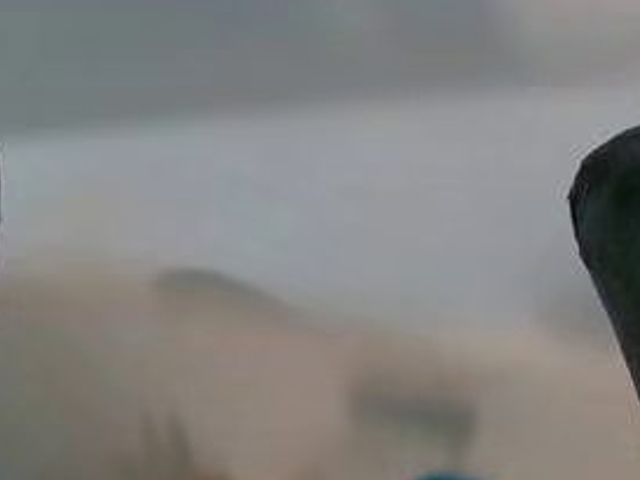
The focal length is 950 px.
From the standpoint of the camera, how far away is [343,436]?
0.265m

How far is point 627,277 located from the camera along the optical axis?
0.095 metres

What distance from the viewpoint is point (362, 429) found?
262 millimetres

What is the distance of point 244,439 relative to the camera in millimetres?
273

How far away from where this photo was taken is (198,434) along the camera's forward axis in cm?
27.5

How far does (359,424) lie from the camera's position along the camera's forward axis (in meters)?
0.261
